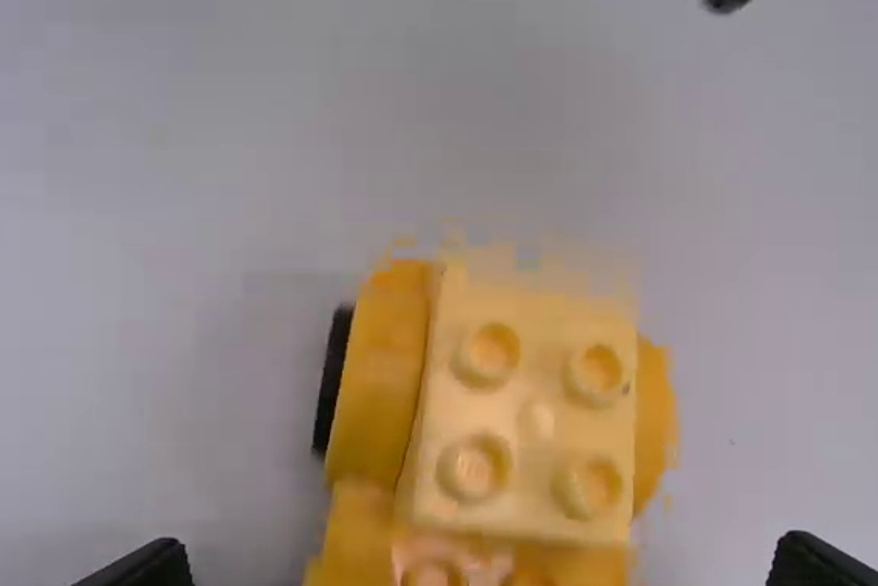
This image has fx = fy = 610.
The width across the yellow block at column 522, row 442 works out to 1.2 inches.
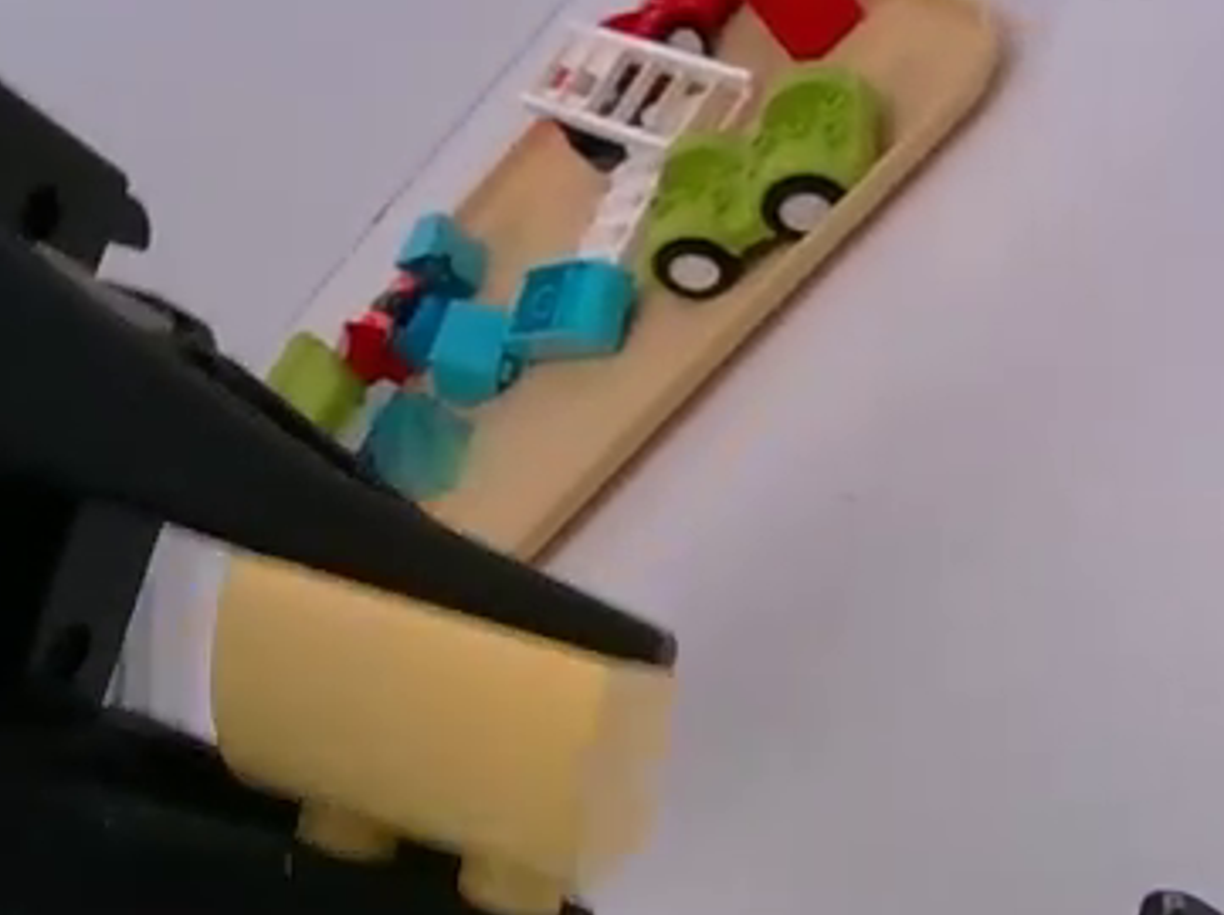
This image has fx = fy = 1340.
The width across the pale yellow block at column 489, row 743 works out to 0.7 inches.
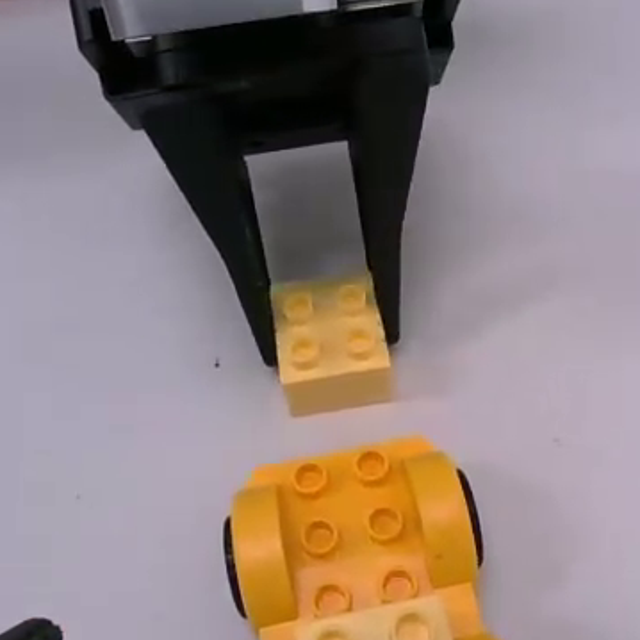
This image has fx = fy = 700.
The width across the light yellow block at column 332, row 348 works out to 1.2 inches.
